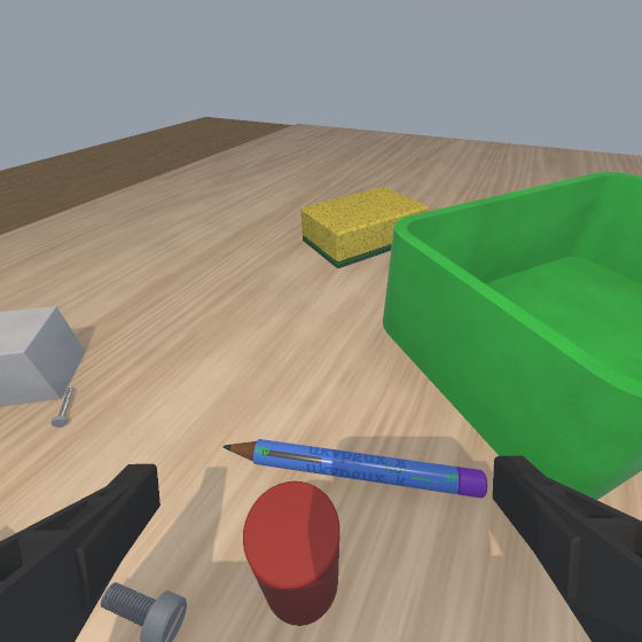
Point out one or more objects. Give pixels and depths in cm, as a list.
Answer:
- marker (365, 467): 16.1 cm
- sponge (355, 225): 30.1 cm
- cube (36, 355): 19.1 cm
- bolt (147, 611): 12.3 cm
- cylinder (294, 550): 10.1 cm
- bin (510, 353): 15.0 cm

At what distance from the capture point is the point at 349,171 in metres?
0.525

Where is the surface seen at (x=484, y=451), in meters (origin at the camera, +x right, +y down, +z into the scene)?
(0.083, 0.066, 0.177)

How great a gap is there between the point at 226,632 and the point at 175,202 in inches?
17.32

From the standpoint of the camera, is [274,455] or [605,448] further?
[274,455]

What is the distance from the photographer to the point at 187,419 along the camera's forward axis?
0.196 meters

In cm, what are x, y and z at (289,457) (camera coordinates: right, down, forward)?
(-1.5, 6.5, 16.5)

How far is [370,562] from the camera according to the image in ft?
0.465

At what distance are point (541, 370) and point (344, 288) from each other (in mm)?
173

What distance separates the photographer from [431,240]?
231 millimetres

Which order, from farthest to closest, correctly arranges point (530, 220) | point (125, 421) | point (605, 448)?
point (530, 220), point (125, 421), point (605, 448)

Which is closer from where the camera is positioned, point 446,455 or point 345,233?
point 446,455

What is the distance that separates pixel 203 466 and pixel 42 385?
10.9 cm

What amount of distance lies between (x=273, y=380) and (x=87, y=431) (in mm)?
104

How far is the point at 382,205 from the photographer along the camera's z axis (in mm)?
333

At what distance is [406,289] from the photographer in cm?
20.9

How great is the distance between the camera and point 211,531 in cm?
15.2

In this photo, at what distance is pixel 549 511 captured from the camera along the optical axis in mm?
83
